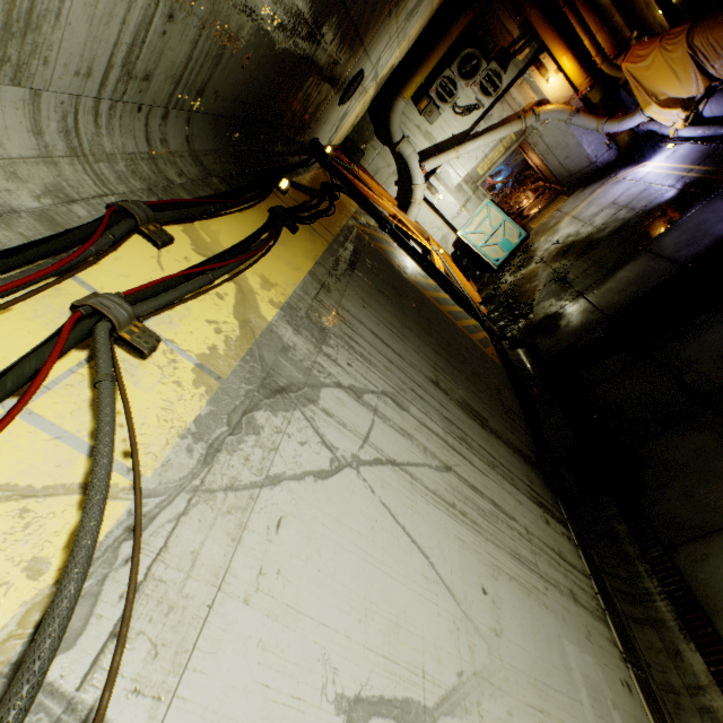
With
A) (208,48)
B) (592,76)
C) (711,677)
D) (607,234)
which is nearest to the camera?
(208,48)

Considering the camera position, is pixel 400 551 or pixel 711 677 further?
pixel 711 677

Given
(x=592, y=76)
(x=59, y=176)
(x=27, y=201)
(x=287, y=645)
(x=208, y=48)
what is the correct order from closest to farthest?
(x=287, y=645) < (x=27, y=201) < (x=59, y=176) < (x=208, y=48) < (x=592, y=76)

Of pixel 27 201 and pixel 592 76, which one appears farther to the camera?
pixel 592 76

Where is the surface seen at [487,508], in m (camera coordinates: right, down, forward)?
(1.19, 1.40, 3.43)

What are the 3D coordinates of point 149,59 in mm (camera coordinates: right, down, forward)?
(-1506, -2149, 2570)

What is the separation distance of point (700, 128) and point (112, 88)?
40.9 ft

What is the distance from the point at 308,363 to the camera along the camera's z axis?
2914mm

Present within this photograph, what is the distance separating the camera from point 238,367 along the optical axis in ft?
7.67

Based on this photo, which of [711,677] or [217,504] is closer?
[217,504]

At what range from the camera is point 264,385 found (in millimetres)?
2398

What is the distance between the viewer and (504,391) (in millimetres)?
6668

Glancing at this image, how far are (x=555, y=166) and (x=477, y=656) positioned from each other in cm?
1505

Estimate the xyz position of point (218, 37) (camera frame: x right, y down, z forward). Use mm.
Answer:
(-1207, -2733, 3053)

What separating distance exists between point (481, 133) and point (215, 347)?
13171 mm

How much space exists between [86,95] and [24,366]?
6.71 feet

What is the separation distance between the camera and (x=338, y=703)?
150 centimetres

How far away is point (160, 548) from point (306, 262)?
3.31 meters

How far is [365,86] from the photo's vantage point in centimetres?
952

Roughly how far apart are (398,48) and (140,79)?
981cm

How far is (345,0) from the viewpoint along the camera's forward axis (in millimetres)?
4691

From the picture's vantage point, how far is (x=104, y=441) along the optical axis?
1.39m

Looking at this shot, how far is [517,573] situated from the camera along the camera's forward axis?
10.1 ft
